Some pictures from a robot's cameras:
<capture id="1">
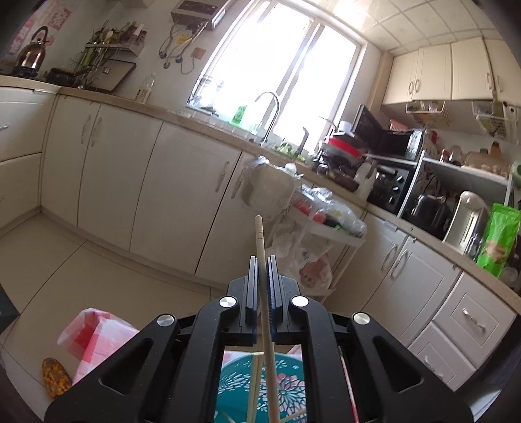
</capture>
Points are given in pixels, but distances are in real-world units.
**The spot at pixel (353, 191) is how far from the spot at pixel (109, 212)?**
approx. 129.0 centimeters

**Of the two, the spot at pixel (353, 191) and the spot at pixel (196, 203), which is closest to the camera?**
the spot at pixel (196, 203)

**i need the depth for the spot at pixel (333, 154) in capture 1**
approx. 116.1 centimeters

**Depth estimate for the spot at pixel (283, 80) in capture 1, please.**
approx. 130.8 centimeters

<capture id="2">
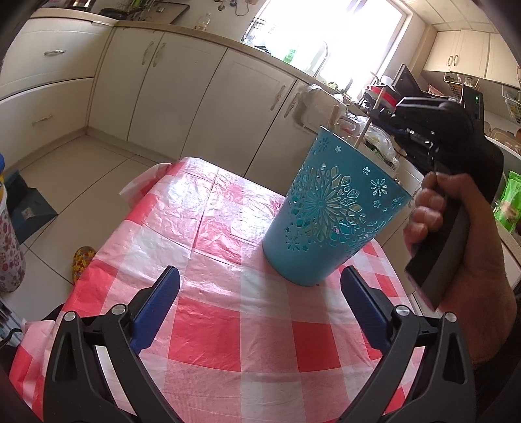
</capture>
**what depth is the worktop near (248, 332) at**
approx. 14.9 centimeters

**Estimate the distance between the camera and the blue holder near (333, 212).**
approx. 17.1 centimeters

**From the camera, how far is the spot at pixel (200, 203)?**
approx. 25.6 centimeters

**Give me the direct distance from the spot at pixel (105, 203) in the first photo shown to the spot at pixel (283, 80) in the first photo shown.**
approx. 145.8 centimeters

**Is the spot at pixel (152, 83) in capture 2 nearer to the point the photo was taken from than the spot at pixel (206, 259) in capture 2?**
nope

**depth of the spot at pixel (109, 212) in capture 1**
approx. 79.0 centimeters

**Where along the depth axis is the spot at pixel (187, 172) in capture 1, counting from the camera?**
approx. 81.2 centimeters

